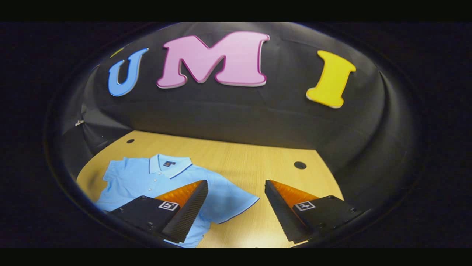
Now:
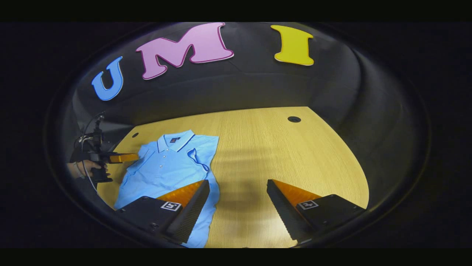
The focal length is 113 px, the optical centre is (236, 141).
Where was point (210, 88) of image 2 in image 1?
[222, 114]
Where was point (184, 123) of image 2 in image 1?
[185, 146]
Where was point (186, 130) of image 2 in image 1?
[184, 156]
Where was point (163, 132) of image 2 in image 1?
[159, 150]
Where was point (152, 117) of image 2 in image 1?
[154, 125]
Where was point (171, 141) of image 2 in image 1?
[165, 164]
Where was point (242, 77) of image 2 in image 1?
[262, 111]
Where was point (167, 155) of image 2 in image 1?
[158, 180]
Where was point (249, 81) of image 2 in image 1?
[267, 117]
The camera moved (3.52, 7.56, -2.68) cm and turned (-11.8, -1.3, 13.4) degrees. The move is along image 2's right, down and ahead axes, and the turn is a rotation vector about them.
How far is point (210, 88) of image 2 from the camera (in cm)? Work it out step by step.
In image 1: (222, 114)
Lens distortion: too large to triangulate
Estimated depth ≈ 42.2 cm
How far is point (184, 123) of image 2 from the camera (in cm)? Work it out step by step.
In image 1: (185, 146)
Lens distortion: too large to triangulate
Estimated depth ≈ 50.6 cm
